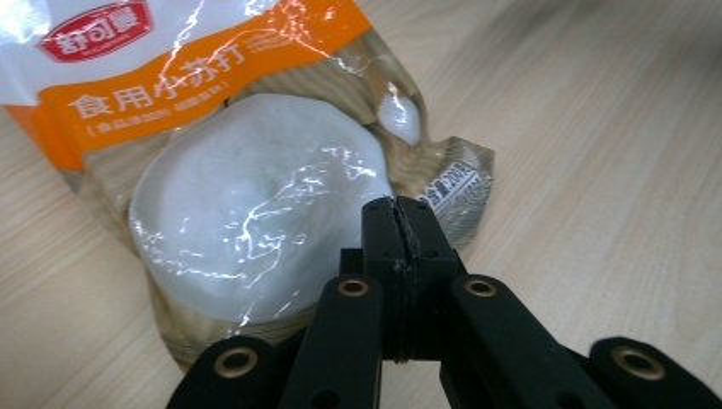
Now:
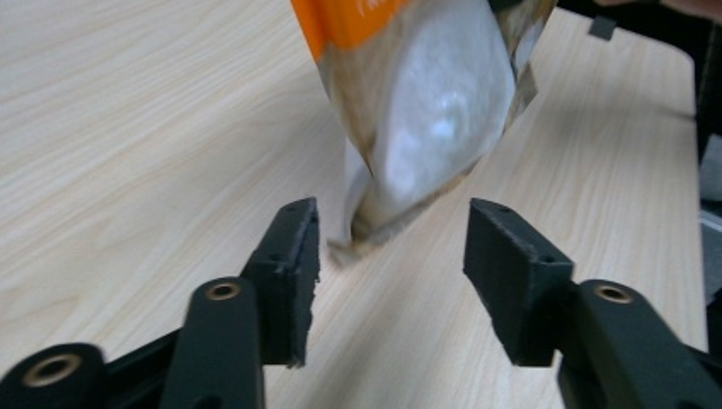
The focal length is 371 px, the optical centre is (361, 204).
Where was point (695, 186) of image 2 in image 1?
out of view
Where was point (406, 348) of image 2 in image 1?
hidden
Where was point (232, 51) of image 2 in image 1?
out of view
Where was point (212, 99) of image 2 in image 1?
hidden
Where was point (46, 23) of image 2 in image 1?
out of view
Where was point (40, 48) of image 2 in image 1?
out of view
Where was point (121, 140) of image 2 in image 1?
hidden
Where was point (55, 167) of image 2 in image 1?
hidden
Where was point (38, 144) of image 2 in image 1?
hidden
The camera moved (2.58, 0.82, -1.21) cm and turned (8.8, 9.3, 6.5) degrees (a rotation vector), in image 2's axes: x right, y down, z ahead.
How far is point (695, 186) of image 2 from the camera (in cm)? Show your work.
Same point in image 1: out of view, so can't triangulate
Depth ≈ 23.0 cm
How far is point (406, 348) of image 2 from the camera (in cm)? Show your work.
Same point in image 1: hidden, so can't triangulate
Depth ≈ 14.9 cm
